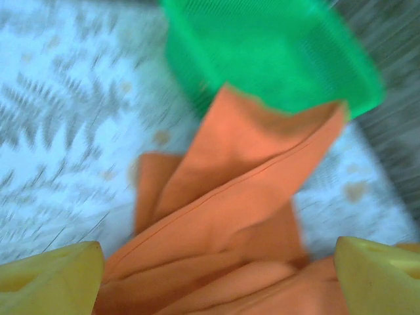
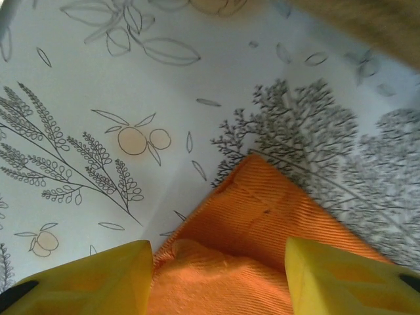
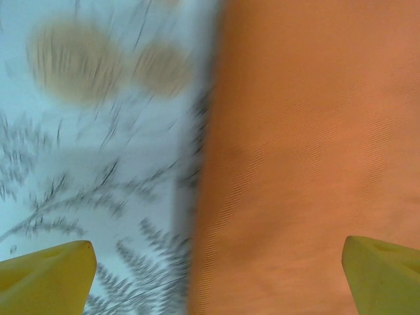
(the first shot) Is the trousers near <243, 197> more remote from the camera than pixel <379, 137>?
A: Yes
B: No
B: No
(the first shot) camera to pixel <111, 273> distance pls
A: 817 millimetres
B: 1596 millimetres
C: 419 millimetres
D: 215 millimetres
D: 215 millimetres
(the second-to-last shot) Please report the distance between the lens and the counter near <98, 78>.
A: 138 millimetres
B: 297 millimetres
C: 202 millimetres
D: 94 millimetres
D: 94 millimetres
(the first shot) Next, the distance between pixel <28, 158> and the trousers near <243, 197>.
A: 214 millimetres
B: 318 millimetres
A: 214 millimetres
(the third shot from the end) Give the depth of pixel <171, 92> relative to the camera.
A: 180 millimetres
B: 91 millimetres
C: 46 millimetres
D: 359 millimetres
D: 359 millimetres
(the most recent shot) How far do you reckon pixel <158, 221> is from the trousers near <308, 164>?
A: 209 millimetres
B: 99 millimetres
B: 99 millimetres
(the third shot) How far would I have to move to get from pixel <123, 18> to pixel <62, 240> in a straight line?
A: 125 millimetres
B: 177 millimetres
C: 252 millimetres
A: 125 millimetres
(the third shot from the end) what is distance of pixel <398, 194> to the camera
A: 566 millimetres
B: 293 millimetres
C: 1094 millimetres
A: 566 millimetres
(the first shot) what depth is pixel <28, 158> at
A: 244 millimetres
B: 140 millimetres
A: 244 millimetres
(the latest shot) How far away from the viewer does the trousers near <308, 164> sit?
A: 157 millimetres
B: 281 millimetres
A: 157 millimetres
